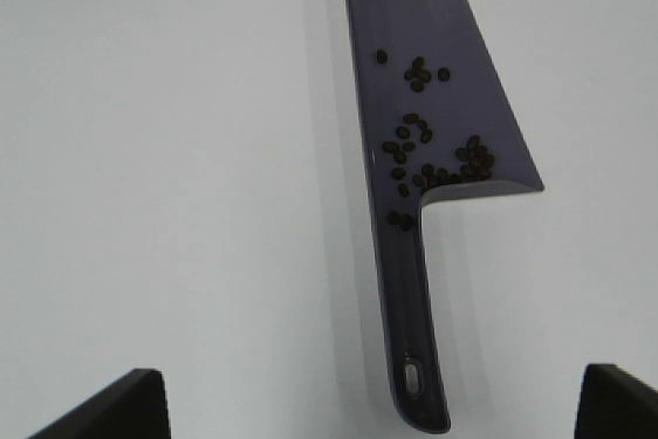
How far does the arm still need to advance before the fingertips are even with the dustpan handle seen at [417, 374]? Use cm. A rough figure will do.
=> I'd say 18 cm.
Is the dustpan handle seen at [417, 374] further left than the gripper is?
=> No.
